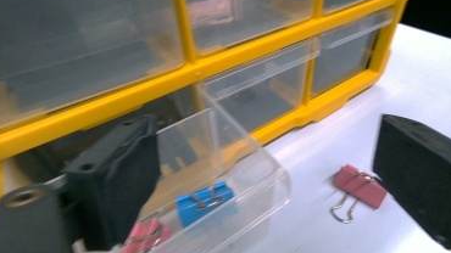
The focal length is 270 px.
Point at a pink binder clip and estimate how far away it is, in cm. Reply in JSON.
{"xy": [361, 186], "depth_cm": 22.9}
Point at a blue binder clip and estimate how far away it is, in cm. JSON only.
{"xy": [199, 203], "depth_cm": 18.6}
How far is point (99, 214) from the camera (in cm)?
6.7
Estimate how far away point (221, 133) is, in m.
0.184
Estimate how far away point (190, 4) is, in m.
0.159
